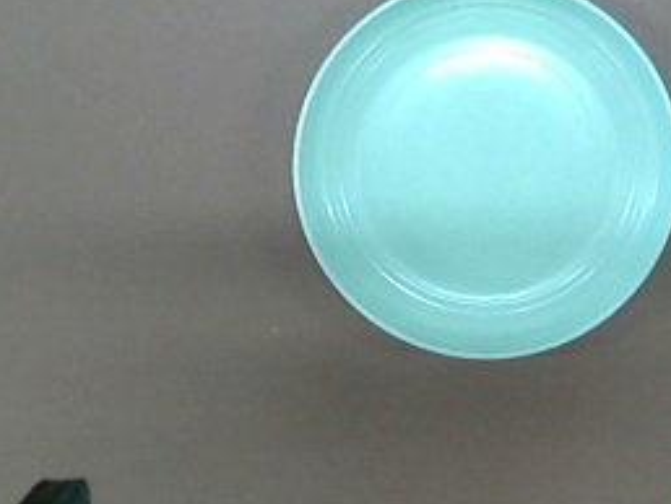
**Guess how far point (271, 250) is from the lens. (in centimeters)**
55.6

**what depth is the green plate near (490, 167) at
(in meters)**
0.525

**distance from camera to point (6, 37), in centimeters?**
55.2

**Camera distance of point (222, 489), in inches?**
23.0

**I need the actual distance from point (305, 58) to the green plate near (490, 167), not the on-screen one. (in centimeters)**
11.4

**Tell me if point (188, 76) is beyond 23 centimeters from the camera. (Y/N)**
Y

